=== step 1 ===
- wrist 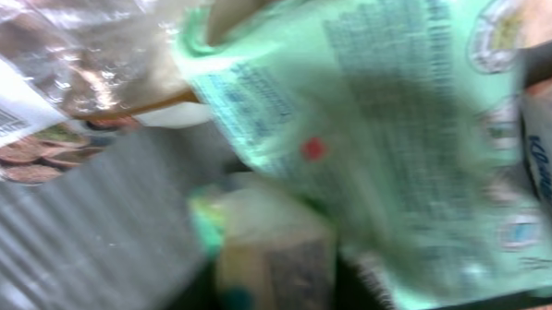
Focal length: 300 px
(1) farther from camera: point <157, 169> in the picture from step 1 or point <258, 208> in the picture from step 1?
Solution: Point <157, 169> in the picture from step 1
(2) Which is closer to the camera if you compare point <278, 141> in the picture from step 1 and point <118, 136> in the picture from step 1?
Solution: Point <278, 141> in the picture from step 1
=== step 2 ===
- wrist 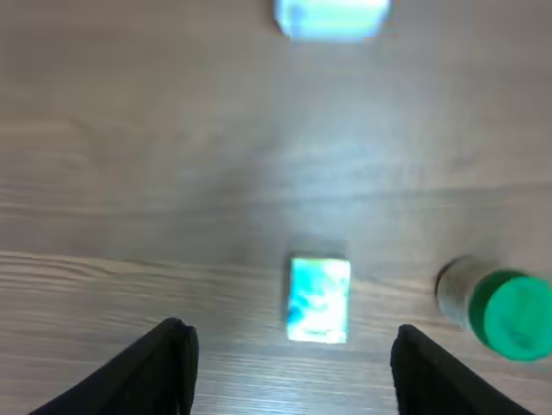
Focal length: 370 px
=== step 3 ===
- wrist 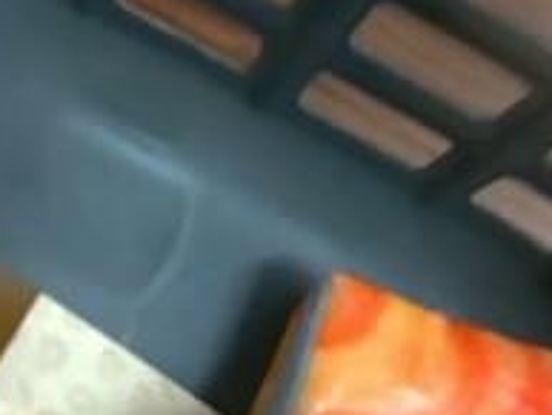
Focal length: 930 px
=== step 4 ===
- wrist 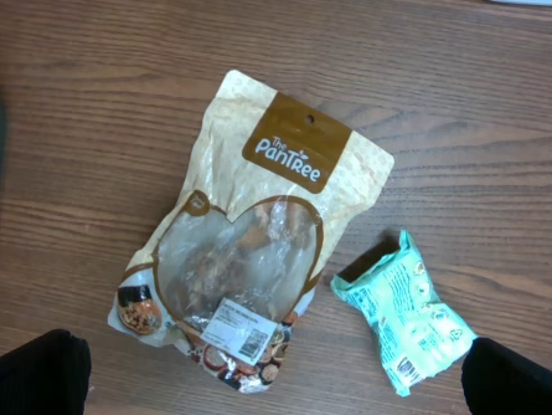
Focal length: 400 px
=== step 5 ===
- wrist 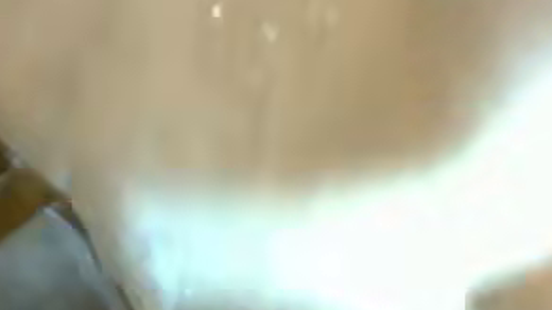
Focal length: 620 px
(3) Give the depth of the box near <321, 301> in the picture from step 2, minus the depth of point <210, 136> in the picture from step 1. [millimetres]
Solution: 220 mm
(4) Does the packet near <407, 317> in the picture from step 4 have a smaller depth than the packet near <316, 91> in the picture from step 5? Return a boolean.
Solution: False
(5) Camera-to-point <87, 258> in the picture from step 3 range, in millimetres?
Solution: 166 mm
